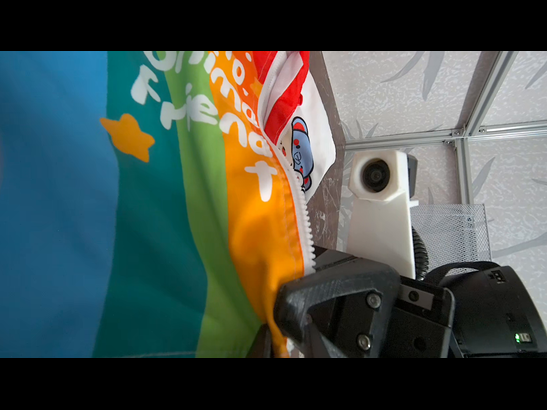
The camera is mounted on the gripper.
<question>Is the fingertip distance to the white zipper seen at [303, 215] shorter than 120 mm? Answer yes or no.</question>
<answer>Yes.</answer>
